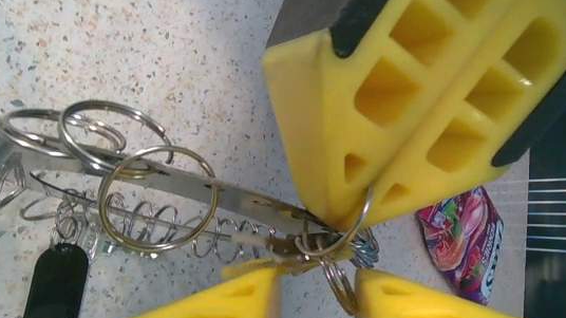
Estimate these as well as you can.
Gripper-to-black tag near column 51, row 295 alignment offset, please. Use m.
The move is 0.119 m to the left and 0.074 m down.
Estimate how much forward motion is left before the fingertips come level with the black tag near column 51, row 295. Use m.
That'd be 0.065 m.
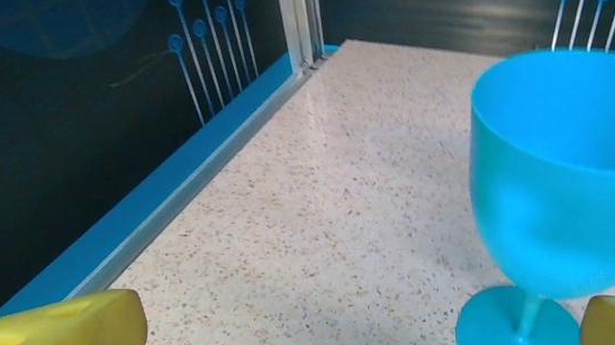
Gripper-to-blue goblet near column 591, row 180 alignment offset, please. Use m.
The move is 0.067 m to the right and 0.009 m up.
Estimate how much forward motion is left before the fingertips come level with the blue goblet near column 591, row 180. Use m.
That'd be 0.044 m.
